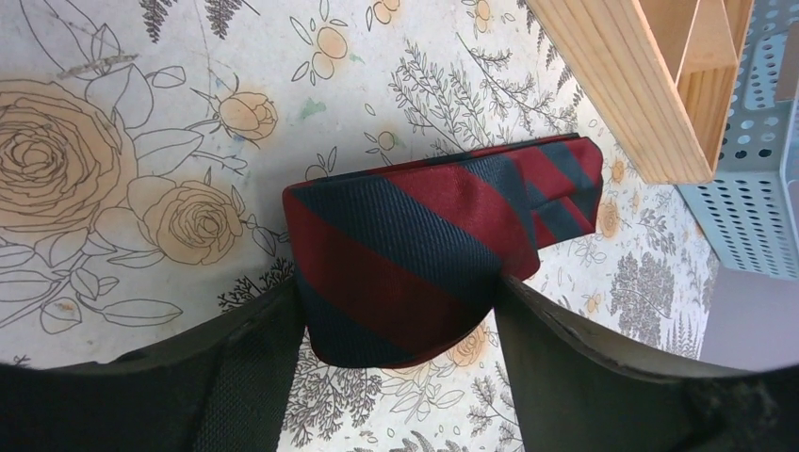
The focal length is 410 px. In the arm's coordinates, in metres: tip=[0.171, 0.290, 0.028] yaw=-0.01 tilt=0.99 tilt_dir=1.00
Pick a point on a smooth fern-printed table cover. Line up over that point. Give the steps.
Smooth fern-printed table cover: pixel (184, 104)
Spot straight below the gripper: (401, 280)
Gap right in the image ≈ -0.065 m
Gap up in the image ≈ 0.059 m
Image right, in the arm's axes = (cos(yaw), sin(yaw)) = (cos(-0.01), sin(-0.01)) = (1.000, -0.010)
Image up, in the arm's axes = (-sin(yaw), cos(yaw)) = (0.010, 1.000)
Move = gap right · image right + gap up · image up = -0.065 · (1.000, -0.010) + 0.059 · (0.010, 1.000) = (-0.064, 0.060) m
New position = tip + move = (0.171, 0.290) + (-0.064, 0.060) = (0.107, 0.350) m
Distance to move = √((-0.064)² + 0.060²) = 0.088 m
Lined up already (within 0.02 m)? 0.088 ≥ 0.02, so no
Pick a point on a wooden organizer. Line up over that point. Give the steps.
Wooden organizer: pixel (650, 51)
Spot straight below the gripper: (401, 280)
Gap right in the image ≈ 0.164 m
Gap up in the image ≈ 0.112 m
Image right, in the arm's axes = (cos(yaw), sin(yaw)) = (cos(-0.01), sin(-0.01)) = (1.000, -0.010)
Image up, in the arm's axes = (-sin(yaw), cos(yaw)) = (0.010, 1.000)
Move = gap right · image right + gap up · image up = 0.164 · (1.000, -0.010) + 0.112 · (0.010, 1.000) = (0.165, 0.110) m
New position = tip + move = (0.171, 0.290) + (0.165, 0.110) = (0.336, 0.400) m
Distance to move = √(0.165² + 0.110²) = 0.198 m
Lined up already (within 0.02 m)? 0.198 ≥ 0.02, so no
